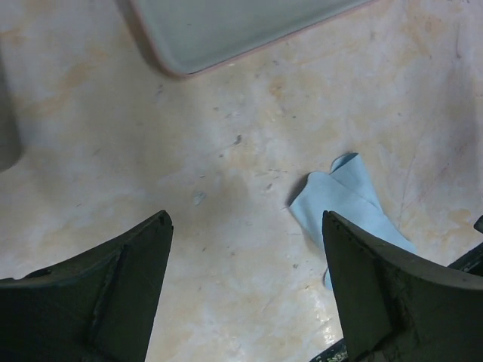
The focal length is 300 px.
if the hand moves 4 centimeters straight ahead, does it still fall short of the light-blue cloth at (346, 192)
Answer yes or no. Yes
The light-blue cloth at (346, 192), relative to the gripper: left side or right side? right
